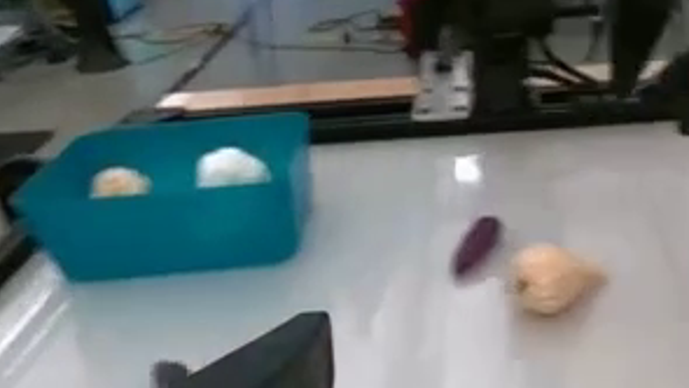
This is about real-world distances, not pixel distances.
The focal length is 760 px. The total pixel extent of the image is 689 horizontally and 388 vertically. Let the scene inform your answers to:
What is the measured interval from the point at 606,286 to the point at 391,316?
136mm

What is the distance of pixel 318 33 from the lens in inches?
155.08

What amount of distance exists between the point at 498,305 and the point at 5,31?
15.220 ft

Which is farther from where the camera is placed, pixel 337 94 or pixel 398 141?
pixel 337 94

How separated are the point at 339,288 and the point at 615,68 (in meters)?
0.225

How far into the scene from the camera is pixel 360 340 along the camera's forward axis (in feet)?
1.486

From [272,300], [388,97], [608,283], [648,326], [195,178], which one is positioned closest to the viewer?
[648,326]

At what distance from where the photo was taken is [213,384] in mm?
82

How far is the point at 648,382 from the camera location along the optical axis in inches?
14.81

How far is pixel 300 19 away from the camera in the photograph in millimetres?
4196

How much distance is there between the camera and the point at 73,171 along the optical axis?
0.618 metres

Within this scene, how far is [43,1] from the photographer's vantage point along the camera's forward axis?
4.441 meters

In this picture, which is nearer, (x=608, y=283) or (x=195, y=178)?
(x=608, y=283)

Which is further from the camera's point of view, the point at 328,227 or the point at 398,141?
the point at 398,141

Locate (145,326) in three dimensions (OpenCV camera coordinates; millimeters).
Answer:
(-123, 85, 506)

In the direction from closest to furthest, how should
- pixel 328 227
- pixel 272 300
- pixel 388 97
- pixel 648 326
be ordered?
pixel 648 326 < pixel 272 300 < pixel 328 227 < pixel 388 97

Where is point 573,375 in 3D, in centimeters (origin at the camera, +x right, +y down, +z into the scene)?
(12.3, 9.8, 39.1)

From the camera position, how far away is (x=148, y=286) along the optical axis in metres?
0.550

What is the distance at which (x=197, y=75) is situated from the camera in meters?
3.681

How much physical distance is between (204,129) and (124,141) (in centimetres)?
6.4

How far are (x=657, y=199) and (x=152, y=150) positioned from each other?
39.9 cm

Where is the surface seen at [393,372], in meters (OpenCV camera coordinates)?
(0.028, 0.100, 0.421)

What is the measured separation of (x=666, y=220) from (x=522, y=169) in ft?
0.460
